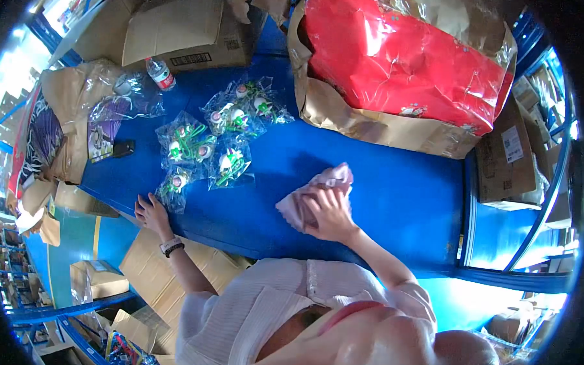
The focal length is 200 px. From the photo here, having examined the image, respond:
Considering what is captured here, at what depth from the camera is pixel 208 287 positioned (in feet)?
1.216

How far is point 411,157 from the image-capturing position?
0.482 meters

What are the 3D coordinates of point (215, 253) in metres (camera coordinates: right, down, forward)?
(-0.302, 0.282, 0.711)

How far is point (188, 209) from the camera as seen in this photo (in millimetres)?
443

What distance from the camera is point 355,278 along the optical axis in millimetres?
268

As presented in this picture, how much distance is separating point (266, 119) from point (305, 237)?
30.5cm

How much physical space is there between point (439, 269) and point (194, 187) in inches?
28.44

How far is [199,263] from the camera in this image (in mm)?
625

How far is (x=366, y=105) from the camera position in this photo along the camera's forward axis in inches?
12.84

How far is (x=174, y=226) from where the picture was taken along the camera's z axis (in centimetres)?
43.4

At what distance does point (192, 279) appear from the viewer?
1.177ft

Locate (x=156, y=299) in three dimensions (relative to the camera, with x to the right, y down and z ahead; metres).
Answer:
(-0.606, 0.529, 0.621)

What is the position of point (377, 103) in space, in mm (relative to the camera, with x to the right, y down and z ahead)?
(157, -144, 320)

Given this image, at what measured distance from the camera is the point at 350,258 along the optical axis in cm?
40.1
